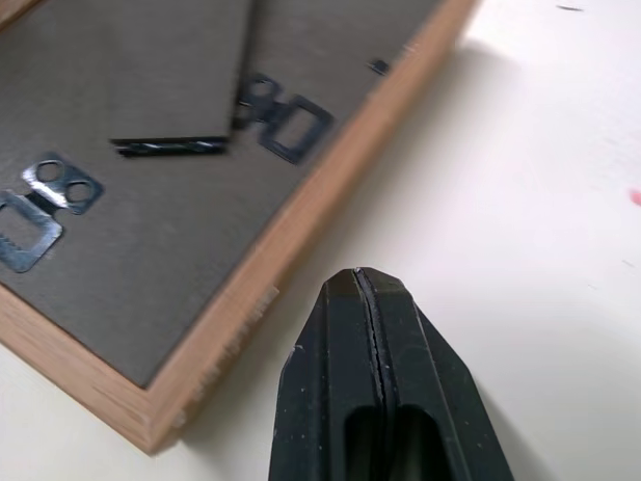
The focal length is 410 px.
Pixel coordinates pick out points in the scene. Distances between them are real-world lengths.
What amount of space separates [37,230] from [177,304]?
0.044 m

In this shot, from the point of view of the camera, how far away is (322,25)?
133 millimetres

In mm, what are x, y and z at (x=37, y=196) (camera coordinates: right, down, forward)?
(-74, -12, 106)

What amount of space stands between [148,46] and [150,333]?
9.2 cm

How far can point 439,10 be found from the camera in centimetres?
14.4

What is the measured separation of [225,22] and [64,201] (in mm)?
75

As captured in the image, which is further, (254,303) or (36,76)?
(36,76)

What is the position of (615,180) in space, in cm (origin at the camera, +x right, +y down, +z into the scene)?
(9.8, -2.0, 13.6)

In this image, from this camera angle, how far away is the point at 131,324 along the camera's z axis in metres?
0.088

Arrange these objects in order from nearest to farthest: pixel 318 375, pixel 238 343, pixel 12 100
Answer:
pixel 318 375, pixel 238 343, pixel 12 100

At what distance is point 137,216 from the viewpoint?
10.2cm

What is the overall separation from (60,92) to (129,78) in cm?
2.1

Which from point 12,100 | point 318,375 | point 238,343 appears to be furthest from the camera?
point 12,100

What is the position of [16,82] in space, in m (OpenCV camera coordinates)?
(-0.094, -0.049, 0.125)

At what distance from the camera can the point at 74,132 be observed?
115 mm

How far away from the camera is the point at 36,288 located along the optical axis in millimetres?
94

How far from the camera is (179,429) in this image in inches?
3.40

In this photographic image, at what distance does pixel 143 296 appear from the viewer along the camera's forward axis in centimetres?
9.2

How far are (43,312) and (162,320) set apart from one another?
0.029 metres

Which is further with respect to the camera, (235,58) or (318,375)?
(235,58)

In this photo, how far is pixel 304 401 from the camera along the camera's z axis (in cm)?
6.0

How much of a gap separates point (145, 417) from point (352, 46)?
0.384 feet
